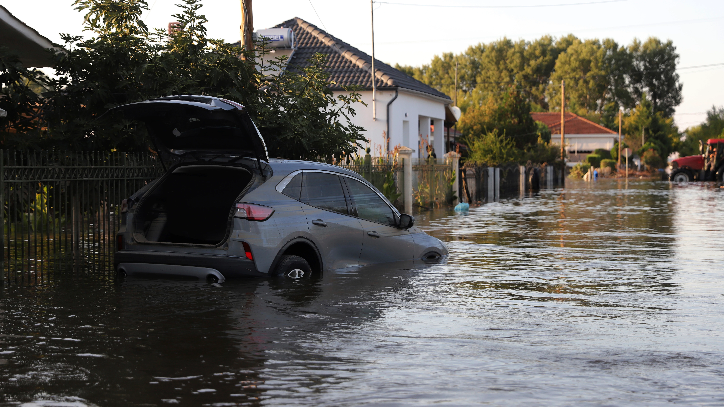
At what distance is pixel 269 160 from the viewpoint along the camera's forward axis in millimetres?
8891

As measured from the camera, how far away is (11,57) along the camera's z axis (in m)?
11.1

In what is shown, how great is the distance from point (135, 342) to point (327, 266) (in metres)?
3.25

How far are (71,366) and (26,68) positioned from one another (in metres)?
7.05

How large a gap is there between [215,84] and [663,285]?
7.13 metres

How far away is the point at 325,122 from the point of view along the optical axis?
45.9 ft

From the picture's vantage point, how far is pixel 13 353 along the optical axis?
5.87 m

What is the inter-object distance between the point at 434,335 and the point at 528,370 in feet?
4.11

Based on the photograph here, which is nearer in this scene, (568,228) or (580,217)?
(568,228)

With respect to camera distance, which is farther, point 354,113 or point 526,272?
point 354,113

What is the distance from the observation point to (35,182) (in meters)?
9.27

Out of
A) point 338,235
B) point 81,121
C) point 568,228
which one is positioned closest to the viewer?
point 338,235

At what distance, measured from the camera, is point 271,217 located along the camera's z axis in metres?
8.33

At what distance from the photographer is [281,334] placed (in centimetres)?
651

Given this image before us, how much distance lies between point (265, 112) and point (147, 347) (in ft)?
24.5

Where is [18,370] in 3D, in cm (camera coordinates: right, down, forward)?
(-232, 113, 539)

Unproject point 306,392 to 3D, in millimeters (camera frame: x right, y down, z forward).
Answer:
(-338, 1152, 4859)

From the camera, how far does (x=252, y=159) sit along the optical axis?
858 centimetres

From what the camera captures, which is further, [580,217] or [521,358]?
[580,217]

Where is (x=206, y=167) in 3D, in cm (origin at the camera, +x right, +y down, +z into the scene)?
(-170, -40, 874)

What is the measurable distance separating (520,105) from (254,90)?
4498cm

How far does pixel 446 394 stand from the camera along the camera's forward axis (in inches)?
188

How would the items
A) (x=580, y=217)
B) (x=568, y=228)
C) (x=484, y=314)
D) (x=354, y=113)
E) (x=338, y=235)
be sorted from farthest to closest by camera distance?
(x=580, y=217)
(x=568, y=228)
(x=354, y=113)
(x=338, y=235)
(x=484, y=314)
